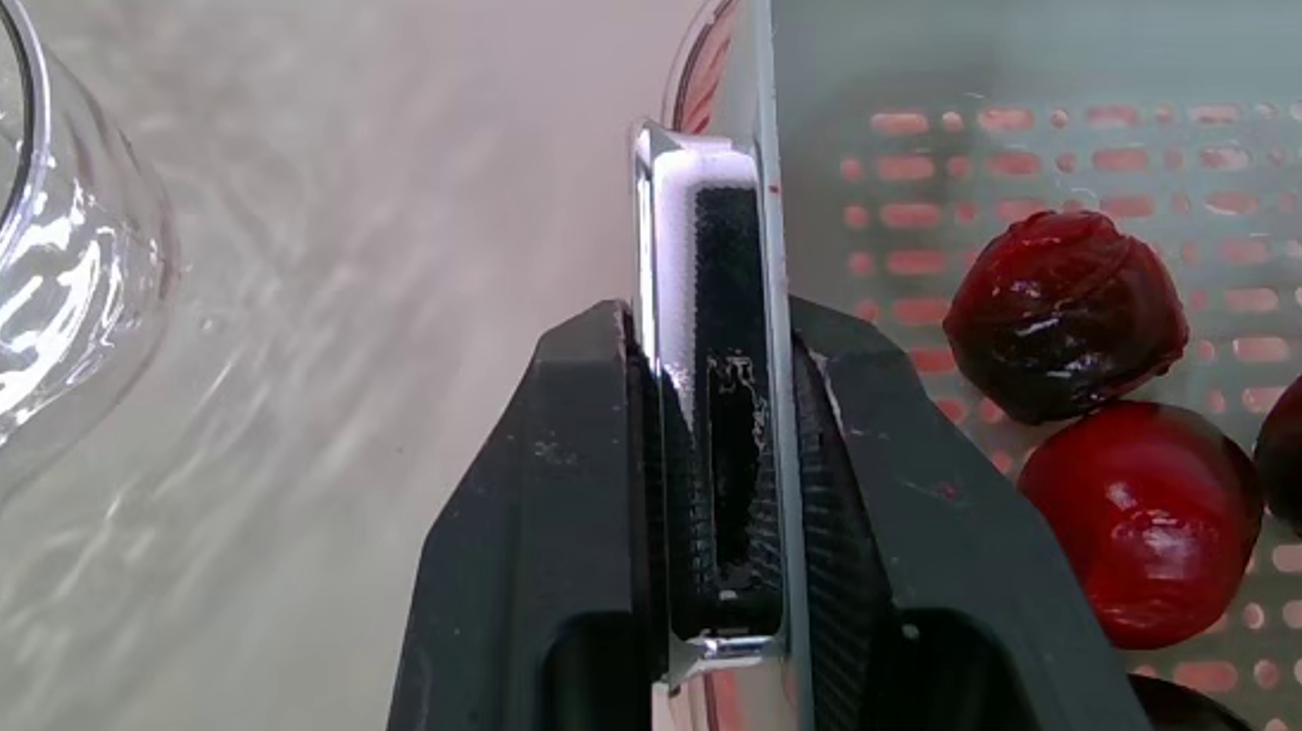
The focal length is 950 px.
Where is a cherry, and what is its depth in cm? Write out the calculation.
Position in the image: (1065, 322)
Opposite edges: (957, 364), (1159, 263)
Apparent size = √((1159 - 957)² + (364 - 263)²) = 226 px
Physical size ≈ 3.1 cm
Depth = focal length × physical size / apparent size = 950 × 3.1 / 226 = 13.0 cm
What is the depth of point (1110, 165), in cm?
16.0
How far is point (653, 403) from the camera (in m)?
0.08
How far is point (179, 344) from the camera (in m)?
0.18
